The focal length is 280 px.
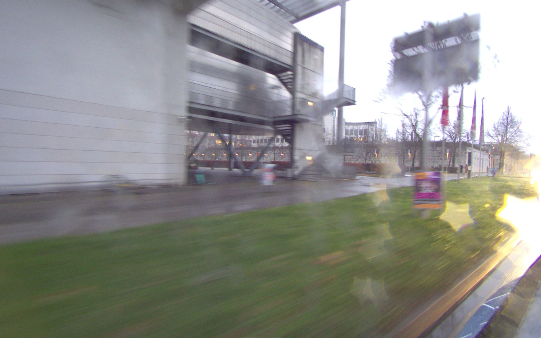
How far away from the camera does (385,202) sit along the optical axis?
8946 millimetres

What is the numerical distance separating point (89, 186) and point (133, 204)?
4.18 metres

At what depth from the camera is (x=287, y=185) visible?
50.7 ft

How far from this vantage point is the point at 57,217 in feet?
21.3

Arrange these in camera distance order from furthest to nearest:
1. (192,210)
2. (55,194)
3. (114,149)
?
(114,149) > (55,194) > (192,210)

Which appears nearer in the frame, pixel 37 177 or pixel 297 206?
pixel 297 206

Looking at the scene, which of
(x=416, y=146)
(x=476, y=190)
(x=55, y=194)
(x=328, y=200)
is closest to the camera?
(x=328, y=200)

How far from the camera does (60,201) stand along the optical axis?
27.7 feet

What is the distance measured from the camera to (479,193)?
1247 centimetres

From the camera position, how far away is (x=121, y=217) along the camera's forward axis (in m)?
6.76

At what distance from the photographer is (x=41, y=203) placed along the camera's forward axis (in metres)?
8.10

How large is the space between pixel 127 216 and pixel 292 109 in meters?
13.4

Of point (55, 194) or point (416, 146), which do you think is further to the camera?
point (416, 146)

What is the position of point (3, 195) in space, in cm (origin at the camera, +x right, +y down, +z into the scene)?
(-885, 95, 941)

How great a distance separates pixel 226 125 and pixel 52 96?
1318 centimetres

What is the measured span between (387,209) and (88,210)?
8.15 meters

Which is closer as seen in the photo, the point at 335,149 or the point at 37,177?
the point at 37,177

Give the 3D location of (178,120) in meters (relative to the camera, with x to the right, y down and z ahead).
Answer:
(-4.39, -2.17, 13.91)

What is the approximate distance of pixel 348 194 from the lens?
40.5 feet

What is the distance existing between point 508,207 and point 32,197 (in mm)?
15085

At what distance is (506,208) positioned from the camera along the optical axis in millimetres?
8156

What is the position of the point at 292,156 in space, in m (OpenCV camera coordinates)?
(1.91, -0.69, 20.69)

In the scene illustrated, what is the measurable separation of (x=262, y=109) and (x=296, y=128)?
2.98 meters
